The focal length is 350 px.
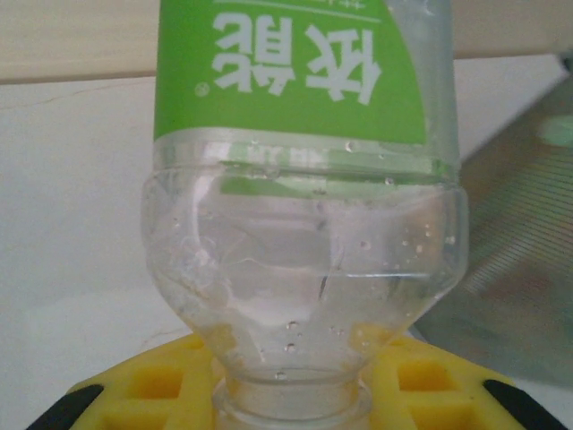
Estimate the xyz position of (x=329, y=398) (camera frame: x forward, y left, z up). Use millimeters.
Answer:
(59, -7, -31)

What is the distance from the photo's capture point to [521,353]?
0.815 feet

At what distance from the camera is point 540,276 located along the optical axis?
204 millimetres

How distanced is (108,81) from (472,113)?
0.487m

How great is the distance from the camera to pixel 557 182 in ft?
0.622

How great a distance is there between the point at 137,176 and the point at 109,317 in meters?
0.143

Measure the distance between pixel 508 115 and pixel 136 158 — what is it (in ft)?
1.728

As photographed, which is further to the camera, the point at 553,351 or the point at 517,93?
the point at 517,93

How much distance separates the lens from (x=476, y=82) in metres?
0.534

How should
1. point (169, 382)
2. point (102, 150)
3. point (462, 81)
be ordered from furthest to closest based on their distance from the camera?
point (462, 81)
point (102, 150)
point (169, 382)

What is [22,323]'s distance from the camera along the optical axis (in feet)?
0.999

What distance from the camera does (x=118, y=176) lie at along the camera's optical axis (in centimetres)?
36.5

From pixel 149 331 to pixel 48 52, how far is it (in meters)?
0.298

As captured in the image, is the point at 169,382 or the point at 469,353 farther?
the point at 469,353

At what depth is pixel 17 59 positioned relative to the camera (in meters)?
0.353

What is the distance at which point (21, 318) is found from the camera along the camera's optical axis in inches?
12.02

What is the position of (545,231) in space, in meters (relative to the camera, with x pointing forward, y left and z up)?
(0.196, -0.146, -0.010)
